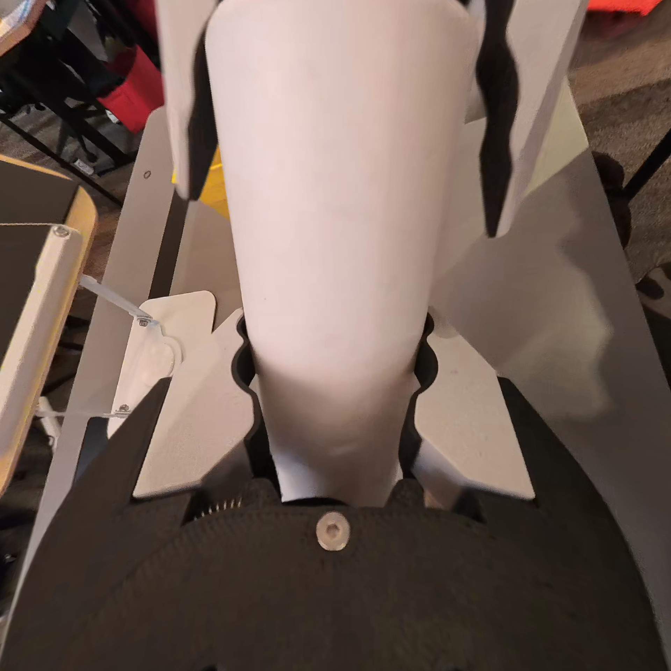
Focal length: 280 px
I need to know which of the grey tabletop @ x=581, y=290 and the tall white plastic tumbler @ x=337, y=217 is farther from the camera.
grey tabletop

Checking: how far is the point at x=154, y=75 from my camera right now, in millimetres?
2068

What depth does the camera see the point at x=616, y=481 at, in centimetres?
21.7

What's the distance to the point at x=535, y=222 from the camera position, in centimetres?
29.2

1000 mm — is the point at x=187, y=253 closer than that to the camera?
Yes

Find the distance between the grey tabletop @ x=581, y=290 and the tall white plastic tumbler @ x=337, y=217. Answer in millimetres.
297

